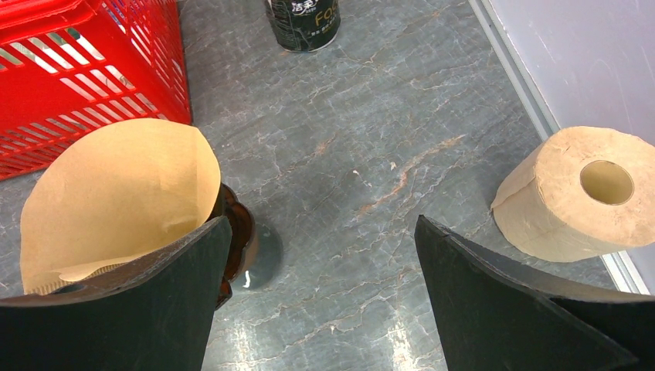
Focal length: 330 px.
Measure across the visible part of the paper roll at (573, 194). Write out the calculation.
Actual size ≈ 12.9 cm
Endpoints: (573, 127), (573, 260)
Apparent size = 260 - 127 = 133 px
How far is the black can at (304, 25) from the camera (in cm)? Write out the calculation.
Actual size ≈ 9.5 cm
Endpoints: (271, 25), (338, 25)
Apparent size = 338 - 271 = 67 px
Depth = focal length * actual size / apparent size = 330 * 9.5 / 67 = 46.8 cm
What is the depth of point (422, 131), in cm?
43.2
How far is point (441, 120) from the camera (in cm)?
43.5
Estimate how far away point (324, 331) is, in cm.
36.8
